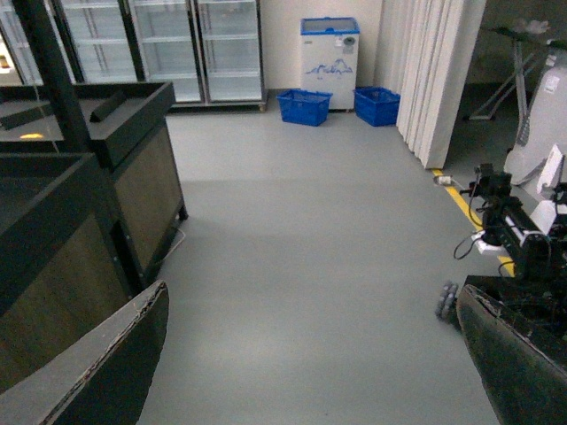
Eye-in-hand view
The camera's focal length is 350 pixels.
Prompt: What's the camera depth reading for the spot at pixel 141,388? (in cm) Return JSON.
Response: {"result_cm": 8.5}

Prompt: If I'm looking through this camera, how far away is the spot at pixel 554,342? (in cm) Return JSON.
Response: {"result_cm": 7.4}

Prompt: Do you think the spot at pixel 65,251 or the spot at pixel 112,351 is closer to the camera? Return JSON.
Response: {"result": "spot at pixel 112,351"}

Prompt: How far does the camera sit from the spot at pixel 47,374? (in cm) Return JSON.
Response: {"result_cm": 6.5}

Prompt: Estimate the real-world distance between the spot at pixel 533,346 and the spot at pixel 552,356. (in cm) Return JSON.
Response: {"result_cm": 0.3}

Prompt: 4.4 centimetres — is the spot at pixel 552,356 closer than that to the camera? Return JSON.
Response: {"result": false}

Prompt: So how far away from us is the spot at pixel 533,346 in this picture? (in cm) Return JSON.
Response: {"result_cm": 7.3}

